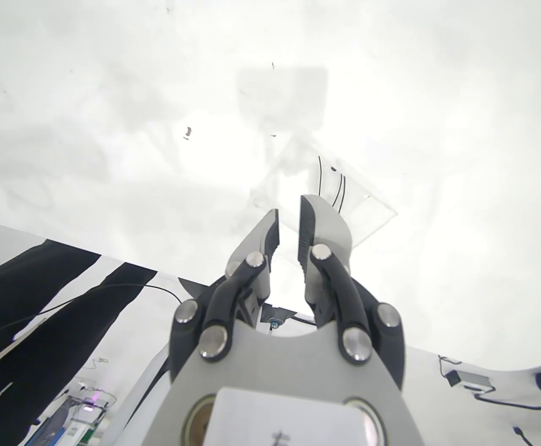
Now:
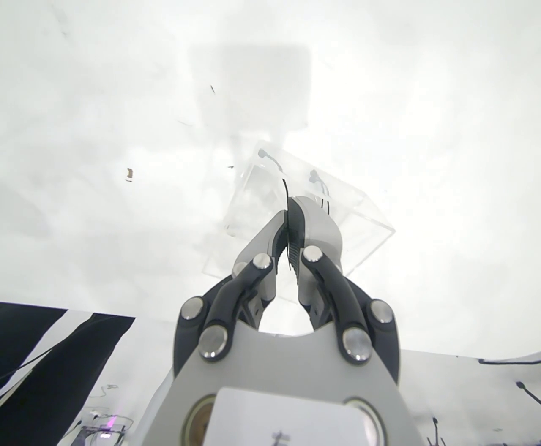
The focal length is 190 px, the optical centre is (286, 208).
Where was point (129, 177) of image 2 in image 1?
[187, 135]
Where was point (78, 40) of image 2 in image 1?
[176, 14]
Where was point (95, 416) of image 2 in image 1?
[82, 387]
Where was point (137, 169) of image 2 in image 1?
[194, 130]
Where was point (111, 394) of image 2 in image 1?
[100, 368]
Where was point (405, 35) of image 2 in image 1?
[439, 36]
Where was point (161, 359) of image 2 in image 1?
[153, 340]
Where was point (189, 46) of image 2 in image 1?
[262, 28]
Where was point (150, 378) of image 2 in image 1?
[139, 358]
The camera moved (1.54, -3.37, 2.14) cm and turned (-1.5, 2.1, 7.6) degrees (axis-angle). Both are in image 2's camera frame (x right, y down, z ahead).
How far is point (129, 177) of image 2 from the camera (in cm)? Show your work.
Same point in image 1: (187, 135)
Lens distortion: small
Corrected for the turn = (187, 135) rotated by (1.5, -2.1, -7.6) degrees = (167, 142)
Parallax in x = 167 - 129 = 38 px
Pixels from centre = 167 - 286 = -119 px
Depth = (focal length × move right - pixels from centre × move ahead) / parallax = (190 × 1.54 - (-119) × 2.14) / 38 = (292.6 - (-254.66)) / 38 = 547.26 / 38 = 14.4 cm
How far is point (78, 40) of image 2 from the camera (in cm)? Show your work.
Same point in image 1: (176, 14)
Lens distortion: small
Corrected for the turn = (176, 14) rotated by (1.5, -2.1, -7.6) degrees = (137, 16)
Parallax in x = 137 - 78 = 59 px
Pixels from centre = 137 - 286 = -149 px
Depth = (focal length × move right - pixels from centre × move ahead) / parallax = (190 × 1.54 - (-149) × 2.14) / 59 = (292.6 - (-318.86)) / 59 = 611.46 / 59 = 10.4 cm
